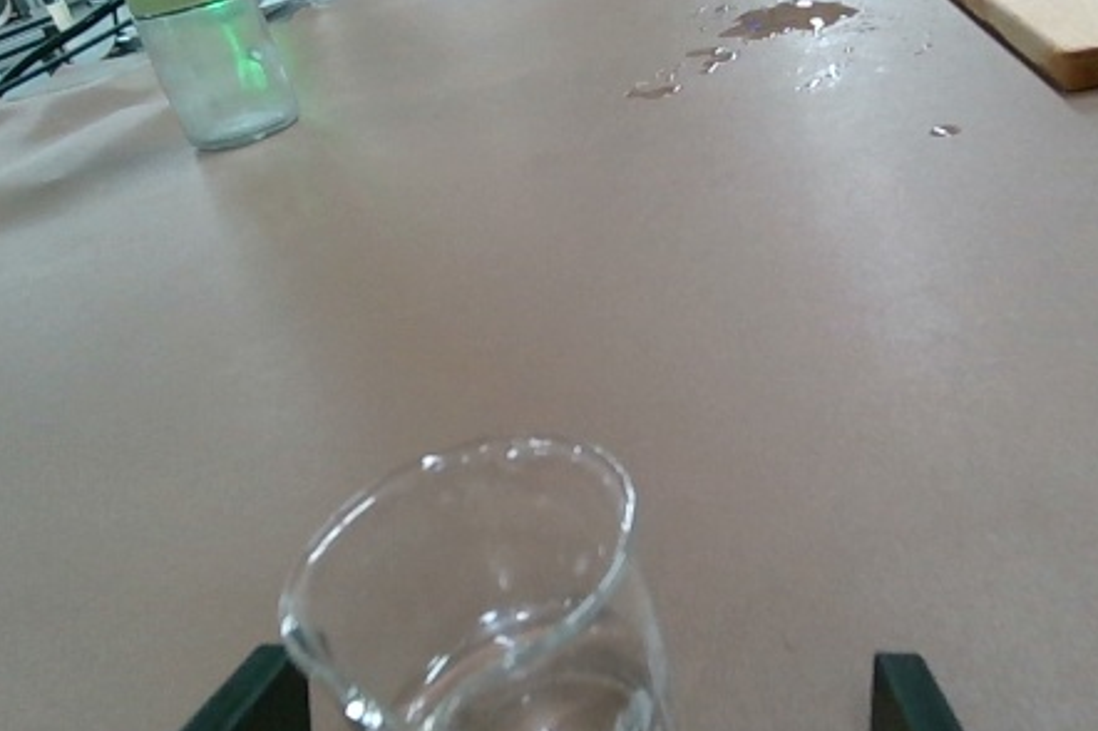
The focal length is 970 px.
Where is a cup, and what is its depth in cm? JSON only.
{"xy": [470, 612], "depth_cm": 18.3}
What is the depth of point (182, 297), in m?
0.388
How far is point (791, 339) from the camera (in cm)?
26.8
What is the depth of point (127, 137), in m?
0.669
